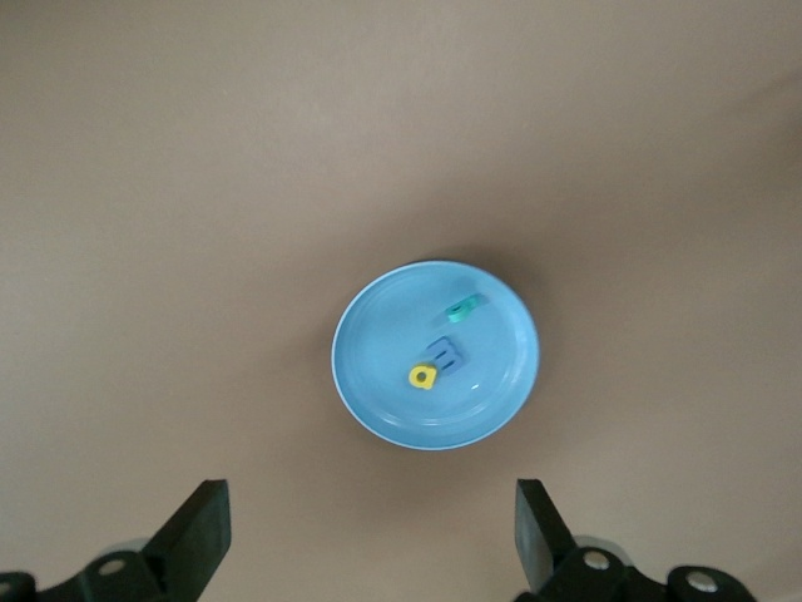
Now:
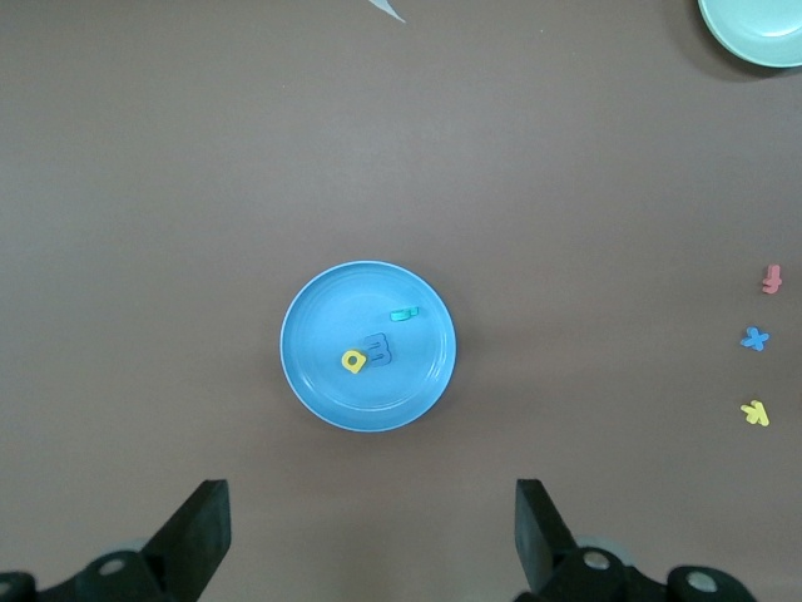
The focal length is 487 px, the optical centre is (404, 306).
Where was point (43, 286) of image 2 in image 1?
[69, 408]
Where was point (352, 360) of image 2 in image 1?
[421, 377]
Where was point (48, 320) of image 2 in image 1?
[91, 439]
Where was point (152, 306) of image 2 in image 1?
[187, 390]
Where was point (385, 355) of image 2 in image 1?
[454, 360]
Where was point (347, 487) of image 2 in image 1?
[460, 498]
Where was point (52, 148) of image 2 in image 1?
[5, 264]
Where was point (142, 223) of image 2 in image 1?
[137, 309]
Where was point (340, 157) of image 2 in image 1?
[323, 152]
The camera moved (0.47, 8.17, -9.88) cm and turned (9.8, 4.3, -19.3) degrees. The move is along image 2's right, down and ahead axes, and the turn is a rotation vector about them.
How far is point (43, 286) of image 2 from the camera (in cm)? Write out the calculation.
Match in image 1: (69, 408)
Lens distortion: small
Without the rotation = (69, 408) rotated by (-9.8, -4.3, 19.3) degrees = (-31, 369)
Shift in y = 369 − 286 = 83 px
Pixels from centre = 369 − 306 = 63 px
Depth = (focal length × move down − pixels from centre × move ahead) / shift = (487 × 8.17 − 63 × (-9.88)) / 83 = (3978.79 − (-622.44)) / 83 = 4601.23 / 83 = 55.4 cm
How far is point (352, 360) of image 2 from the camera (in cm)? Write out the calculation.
Match in image 1: (421, 377)
Lens distortion: small
Without the rotation = (421, 377) rotated by (-9.8, -4.3, 19.3) degrees = (345, 459)
Shift in y = 459 − 360 = 99 px
Pixels from centre = 459 − 306 = 153 px
Depth = (focal length × move down − pixels from centre × move ahead) / shift = (487 × 8.17 − 153 × (-9.88)) / 99 = (3978.79 − (-1511.64)) / 99 = 5490.43 / 99 = 55.5 cm
